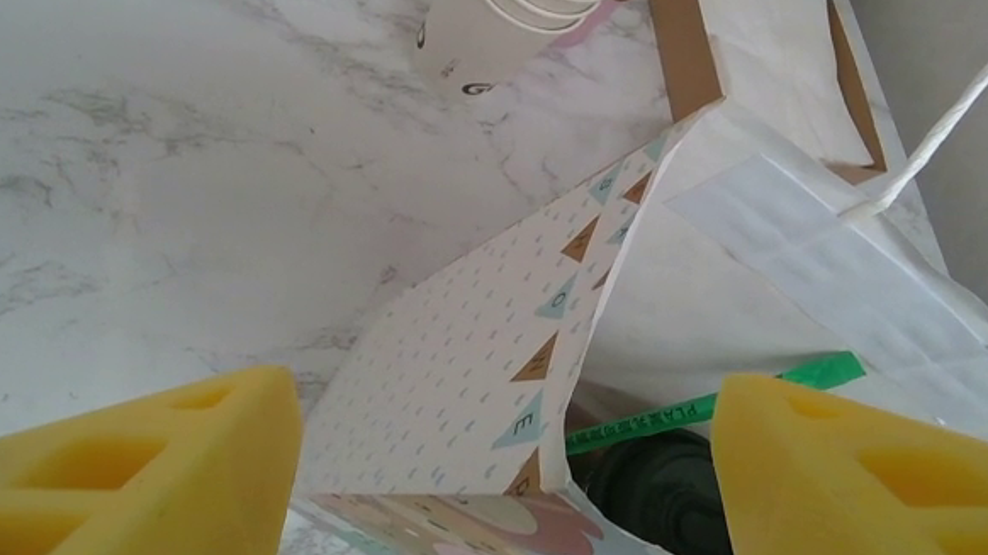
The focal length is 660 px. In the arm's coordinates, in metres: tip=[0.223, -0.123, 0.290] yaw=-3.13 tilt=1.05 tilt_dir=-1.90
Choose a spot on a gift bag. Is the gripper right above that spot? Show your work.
Gift bag: at (717, 253)
Spot straight below the gripper: (219, 482)
Offset right in the picture ≈ 0.120 m
Offset up in the picture ≈ 0.071 m
Picture right, in the arm's axes = (cos(yaw), sin(yaw)) = (cos(-3.13), sin(-3.13)) = (-1.000, -0.012)
Picture up, in the arm's axes = (-sin(yaw), cos(yaw)) = (0.012, -1.000)
Move = offset right × picture right + offset up × picture up = 0.120 × (-1.000, -0.012) + 0.071 × (0.012, -1.000) = (-0.119, -0.072) m
New position = tip + move = (0.223, -0.123) + (-0.119, -0.072) = (0.104, -0.195) m
Length of the move = √((-0.119)² + (-0.072)²) = 0.139 m
Lined up (within 0.02 m)? 0.139 ≥ 0.02, so no
